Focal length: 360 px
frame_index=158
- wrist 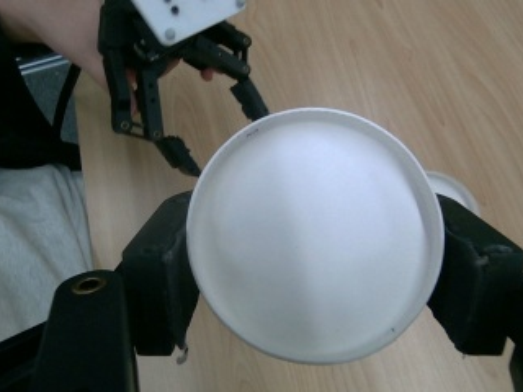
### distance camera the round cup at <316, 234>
about 7.7 centimetres

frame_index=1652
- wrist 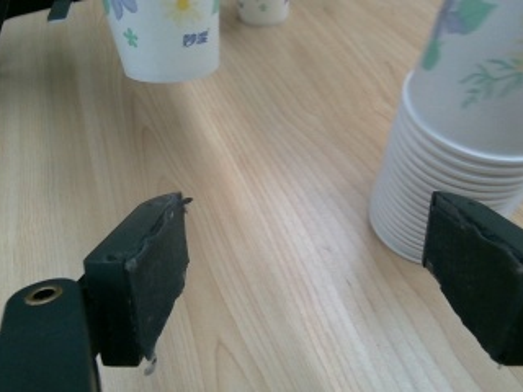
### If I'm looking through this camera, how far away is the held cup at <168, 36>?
about 17.4 centimetres

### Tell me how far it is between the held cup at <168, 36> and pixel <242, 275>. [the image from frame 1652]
about 13.5 centimetres

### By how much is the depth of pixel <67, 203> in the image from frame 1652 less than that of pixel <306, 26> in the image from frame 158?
18.6 centimetres

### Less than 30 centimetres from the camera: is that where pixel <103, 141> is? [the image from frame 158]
no

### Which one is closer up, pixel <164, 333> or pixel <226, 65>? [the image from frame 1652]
pixel <164, 333>

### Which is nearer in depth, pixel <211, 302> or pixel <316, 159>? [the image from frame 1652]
pixel <211, 302>

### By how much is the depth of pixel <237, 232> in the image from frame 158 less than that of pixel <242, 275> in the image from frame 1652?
13.5 centimetres

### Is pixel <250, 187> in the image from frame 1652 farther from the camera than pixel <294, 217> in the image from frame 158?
yes

